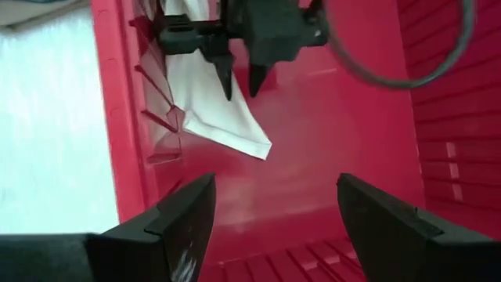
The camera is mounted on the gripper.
Q: how far are the fingertips from the white cloth seen at (220, 121), in cm? Answer in JSON.

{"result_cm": 25.2}

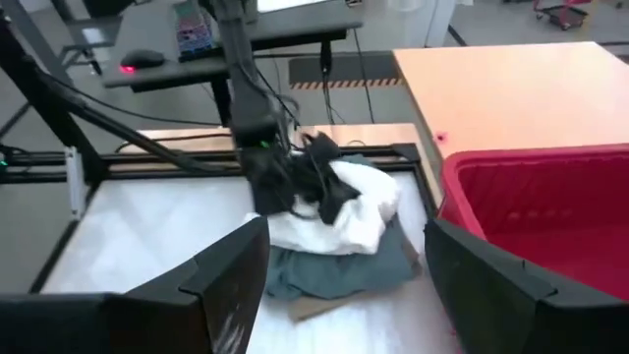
Q: how far are the fingertips from the white garment seen at (348, 237), in cm? Answer in JSON.

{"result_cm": 40.3}

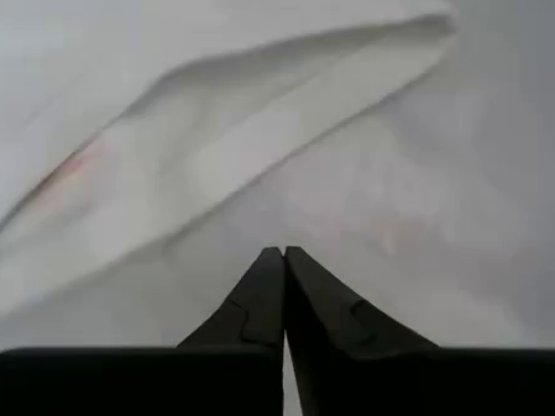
Q: how far are the fingertips from the white cloth seen at (0, 64), in cm? Answer in JSON.

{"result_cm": 14.8}

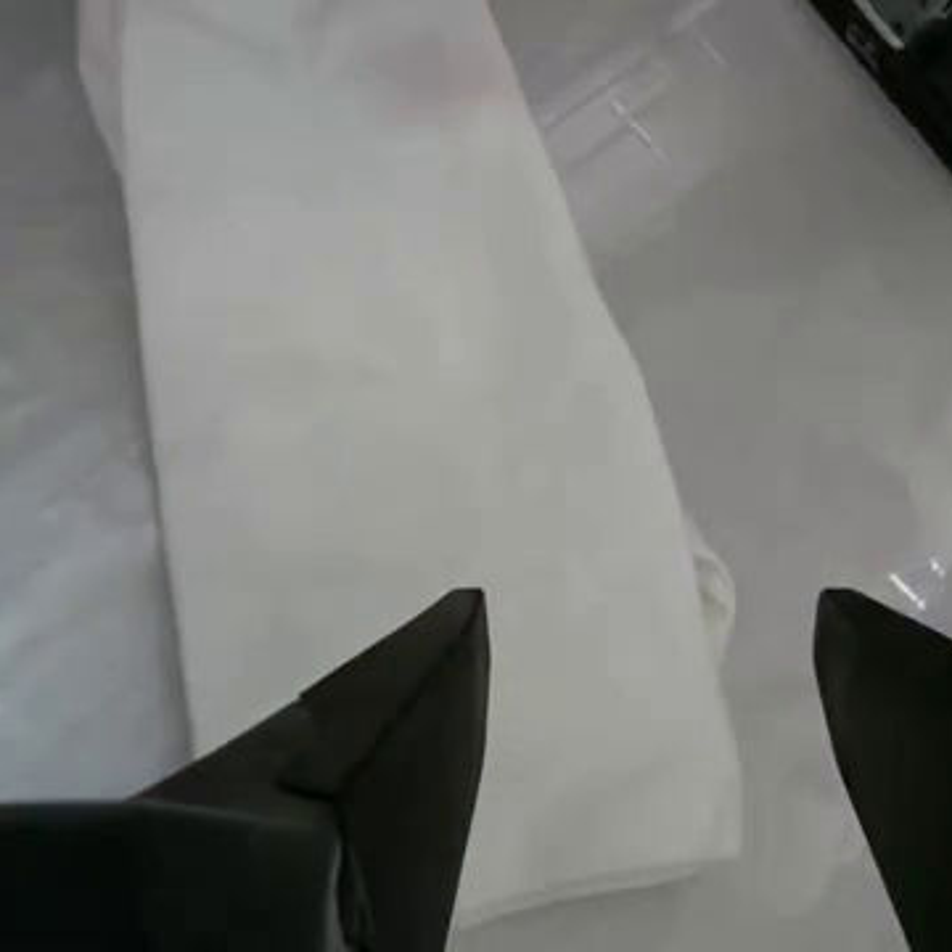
Q: how far are the fingertips from the white cloth seen at (411, 453), in cm? Answer in JSON.

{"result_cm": 14.7}

